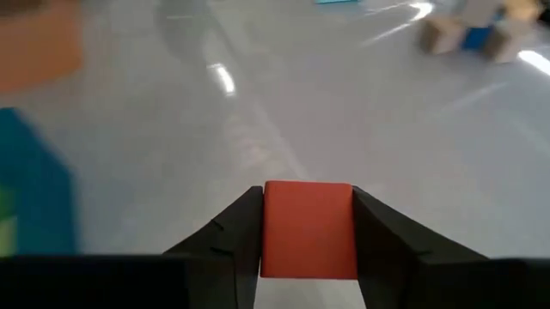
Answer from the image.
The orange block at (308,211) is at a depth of nine centimetres.
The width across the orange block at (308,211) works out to three centimetres.
